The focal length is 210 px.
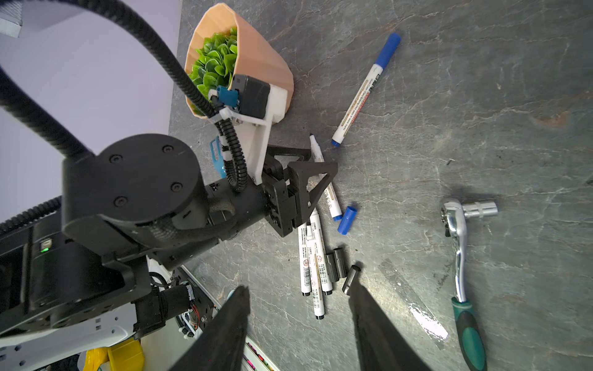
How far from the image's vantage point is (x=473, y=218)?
0.20 m

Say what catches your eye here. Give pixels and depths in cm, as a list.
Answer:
- blue cap (346, 219): 27.0 cm
- pot (256, 54): 25.9 cm
- ratchet (459, 244): 19.3 cm

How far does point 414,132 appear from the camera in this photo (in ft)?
0.77

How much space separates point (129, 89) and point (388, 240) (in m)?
0.74

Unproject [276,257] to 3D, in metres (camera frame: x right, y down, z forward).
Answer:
(-0.040, 0.128, 0.357)

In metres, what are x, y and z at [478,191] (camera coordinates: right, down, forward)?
(0.172, 0.011, 0.200)

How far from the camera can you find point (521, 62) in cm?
18.4

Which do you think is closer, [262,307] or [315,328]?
[315,328]

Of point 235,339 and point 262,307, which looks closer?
point 235,339

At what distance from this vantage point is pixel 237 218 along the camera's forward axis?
21.0cm

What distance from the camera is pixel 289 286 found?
338 mm

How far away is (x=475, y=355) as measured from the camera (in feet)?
0.60

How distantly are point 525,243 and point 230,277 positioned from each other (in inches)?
17.62

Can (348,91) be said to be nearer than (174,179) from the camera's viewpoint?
No

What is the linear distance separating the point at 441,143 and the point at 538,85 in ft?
0.26

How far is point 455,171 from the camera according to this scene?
0.21 meters

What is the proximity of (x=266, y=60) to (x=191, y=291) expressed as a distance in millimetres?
527

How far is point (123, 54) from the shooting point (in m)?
0.57
